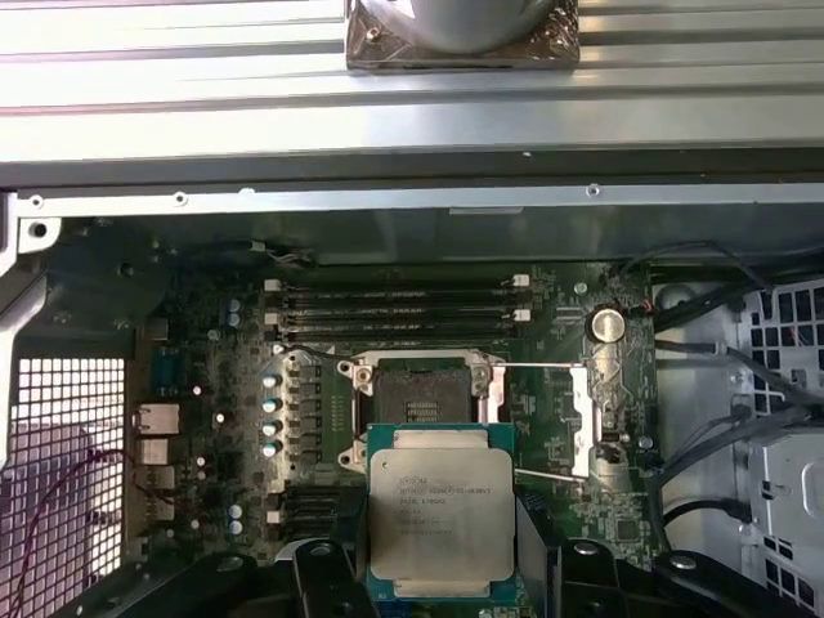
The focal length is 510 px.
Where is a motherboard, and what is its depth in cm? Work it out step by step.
Position in the image: (278, 363)
Opposite edges: (139, 411), (656, 414)
Size in the image = √((656 − 139)² + (414 − 411)²) = 517 px
True size ≈ 30.1 cm
Depth = focal length × true size ÷ size in the image = 510 × 30.1 ÷ 517 = 29.7 cm
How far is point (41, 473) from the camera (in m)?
0.22
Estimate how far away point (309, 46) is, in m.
0.35
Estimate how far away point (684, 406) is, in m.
0.32
